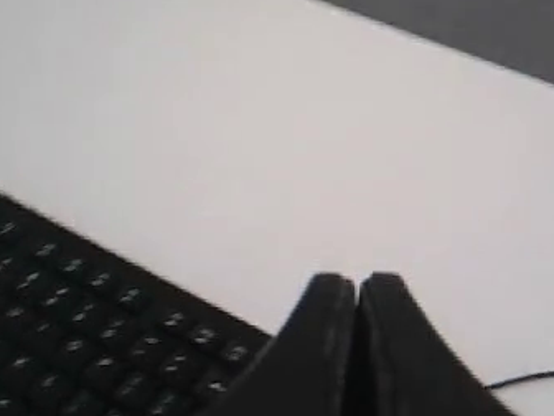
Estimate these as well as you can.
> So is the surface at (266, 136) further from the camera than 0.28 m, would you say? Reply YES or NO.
YES
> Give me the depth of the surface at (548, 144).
Depth: 56.7 cm.
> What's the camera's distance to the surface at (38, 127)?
The surface at (38, 127) sits about 55.0 cm away.
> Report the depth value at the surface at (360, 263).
I'd estimate 48.2 cm.
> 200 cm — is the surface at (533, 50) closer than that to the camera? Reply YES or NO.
YES
